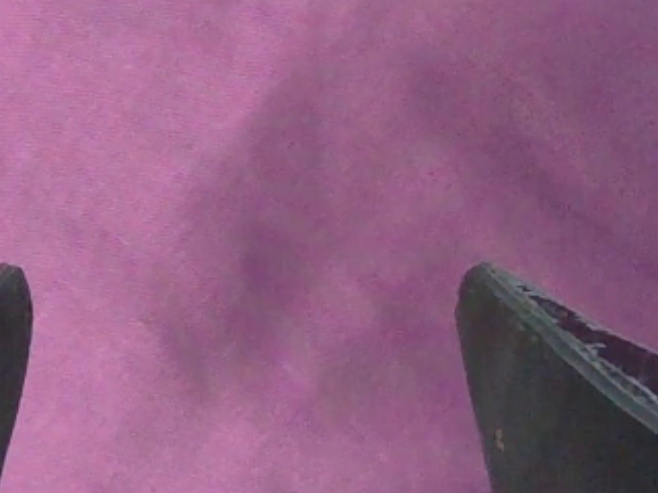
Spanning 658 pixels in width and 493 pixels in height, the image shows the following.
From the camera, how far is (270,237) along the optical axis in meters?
0.22

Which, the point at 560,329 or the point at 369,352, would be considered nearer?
the point at 560,329

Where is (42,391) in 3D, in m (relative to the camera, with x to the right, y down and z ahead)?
(-0.075, 0.038, 0.230)

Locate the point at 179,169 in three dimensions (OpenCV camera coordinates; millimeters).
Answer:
(-39, -20, 224)

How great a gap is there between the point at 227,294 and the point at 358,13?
78 millimetres

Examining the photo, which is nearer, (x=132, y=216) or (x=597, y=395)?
(x=597, y=395)

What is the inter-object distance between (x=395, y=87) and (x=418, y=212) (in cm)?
3.1

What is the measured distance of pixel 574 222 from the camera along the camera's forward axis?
21.6 centimetres

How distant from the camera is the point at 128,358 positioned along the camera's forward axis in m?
0.23

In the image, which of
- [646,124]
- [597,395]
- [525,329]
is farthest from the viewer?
[646,124]

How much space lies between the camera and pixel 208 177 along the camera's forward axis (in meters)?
0.22

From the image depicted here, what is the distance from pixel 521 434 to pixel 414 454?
0.340 ft

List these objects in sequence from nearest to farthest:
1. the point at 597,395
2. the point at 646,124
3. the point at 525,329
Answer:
the point at 597,395 → the point at 525,329 → the point at 646,124

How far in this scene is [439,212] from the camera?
21.9 centimetres

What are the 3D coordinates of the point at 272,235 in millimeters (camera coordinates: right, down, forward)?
(-15, -3, 223)

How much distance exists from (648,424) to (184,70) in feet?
0.54

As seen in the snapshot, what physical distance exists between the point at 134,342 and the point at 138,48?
7.6 cm

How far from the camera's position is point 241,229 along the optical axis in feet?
0.73

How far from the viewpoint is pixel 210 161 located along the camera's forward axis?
0.733 feet

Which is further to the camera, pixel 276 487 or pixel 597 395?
pixel 276 487

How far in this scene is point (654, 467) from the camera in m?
0.08

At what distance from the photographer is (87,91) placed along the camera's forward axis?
8.87 inches

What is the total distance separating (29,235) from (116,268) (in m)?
0.03
